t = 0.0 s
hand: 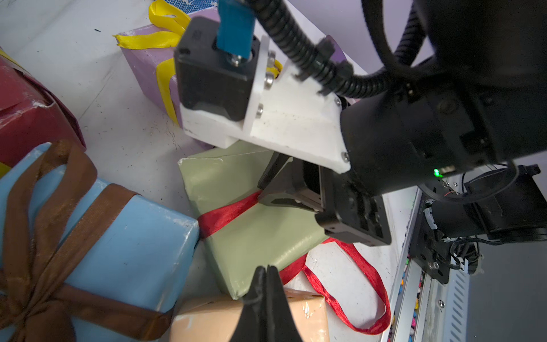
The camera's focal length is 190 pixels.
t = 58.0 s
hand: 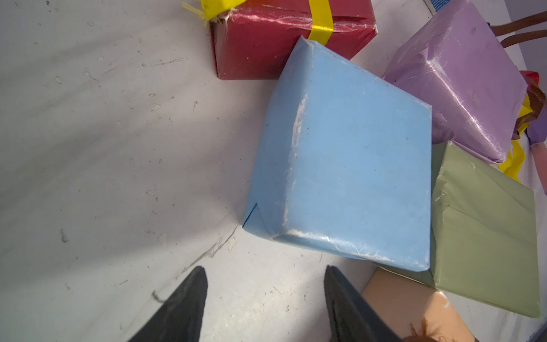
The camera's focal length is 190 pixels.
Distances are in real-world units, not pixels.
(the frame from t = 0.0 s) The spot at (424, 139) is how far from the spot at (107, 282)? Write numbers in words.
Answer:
eight inches
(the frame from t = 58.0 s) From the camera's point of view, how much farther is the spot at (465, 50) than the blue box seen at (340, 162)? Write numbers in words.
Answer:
three inches
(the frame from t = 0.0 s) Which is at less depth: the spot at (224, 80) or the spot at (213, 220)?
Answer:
the spot at (224, 80)
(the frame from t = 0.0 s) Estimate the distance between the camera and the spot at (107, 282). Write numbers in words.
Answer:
five inches
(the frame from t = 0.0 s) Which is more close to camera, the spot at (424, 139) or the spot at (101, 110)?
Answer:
the spot at (424, 139)
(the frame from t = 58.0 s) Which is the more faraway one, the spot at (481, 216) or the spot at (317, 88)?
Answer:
the spot at (481, 216)
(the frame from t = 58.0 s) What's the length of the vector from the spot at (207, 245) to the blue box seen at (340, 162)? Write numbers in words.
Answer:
five inches
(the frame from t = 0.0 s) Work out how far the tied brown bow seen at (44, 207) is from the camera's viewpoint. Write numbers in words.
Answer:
five inches
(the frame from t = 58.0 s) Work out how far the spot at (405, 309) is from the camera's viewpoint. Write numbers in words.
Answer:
seven inches
